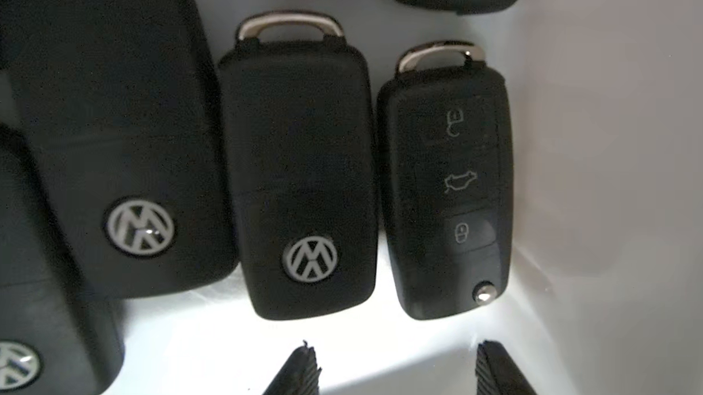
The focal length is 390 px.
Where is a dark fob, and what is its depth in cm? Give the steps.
Pixel: (296, 89)
Endpoints: (288, 12), (313, 316)
Size in the image = √((313 - 288)² + (316 - 12)²) = 305 px
True size ≈ 6.6 cm
Depth = focal length × true size / size in the image = 390 × 6.6 / 305 = 8.4 cm
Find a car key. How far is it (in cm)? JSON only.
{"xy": [100, 36], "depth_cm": 6.8}
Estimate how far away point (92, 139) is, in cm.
7.3
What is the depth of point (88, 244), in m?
0.078
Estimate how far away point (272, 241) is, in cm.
8.7
